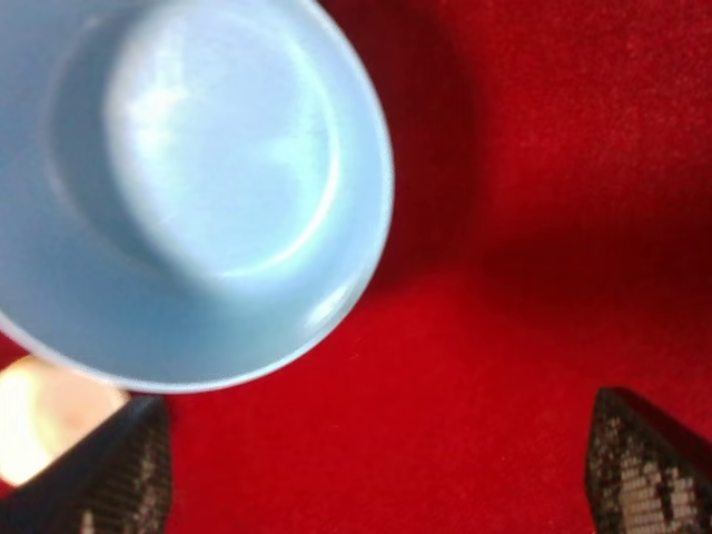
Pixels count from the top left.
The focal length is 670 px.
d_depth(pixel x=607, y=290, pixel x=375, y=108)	7.9 cm
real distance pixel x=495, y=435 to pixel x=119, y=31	19.2 cm
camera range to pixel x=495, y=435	26.0 cm
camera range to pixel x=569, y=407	25.6 cm
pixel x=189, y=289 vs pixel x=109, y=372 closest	pixel x=109, y=372
